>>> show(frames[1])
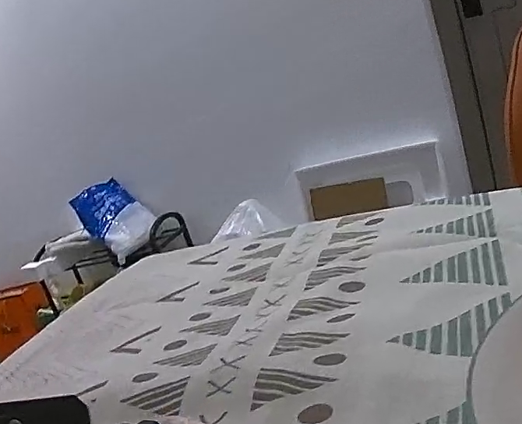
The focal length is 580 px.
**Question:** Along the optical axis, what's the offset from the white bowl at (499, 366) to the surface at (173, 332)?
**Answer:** That's about 22.7 cm.

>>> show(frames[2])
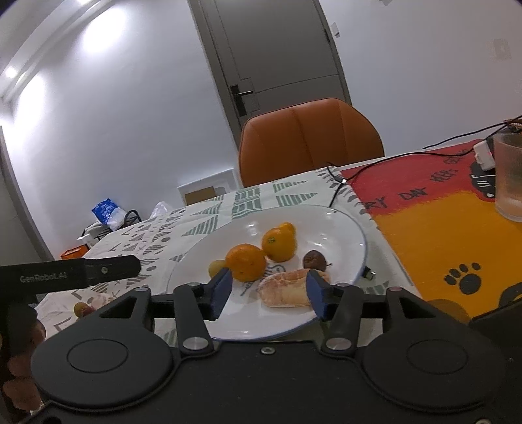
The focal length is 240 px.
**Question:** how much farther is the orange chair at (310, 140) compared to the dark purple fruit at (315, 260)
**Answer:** I'd say 57.4 cm.

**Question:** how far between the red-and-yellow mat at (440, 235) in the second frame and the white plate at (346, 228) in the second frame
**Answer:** Somewhere around 12.6 cm.

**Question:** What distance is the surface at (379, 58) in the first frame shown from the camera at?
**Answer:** Maybe 170.6 cm.

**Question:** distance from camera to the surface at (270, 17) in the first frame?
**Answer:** That's 178.1 cm.

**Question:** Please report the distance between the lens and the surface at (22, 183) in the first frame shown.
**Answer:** Around 237.6 cm.

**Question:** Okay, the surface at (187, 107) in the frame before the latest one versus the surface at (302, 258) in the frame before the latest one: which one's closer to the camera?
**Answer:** The surface at (302, 258) in the frame before the latest one sits closer.

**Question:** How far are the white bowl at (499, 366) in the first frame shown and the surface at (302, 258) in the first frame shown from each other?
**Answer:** Close to 29.6 cm.

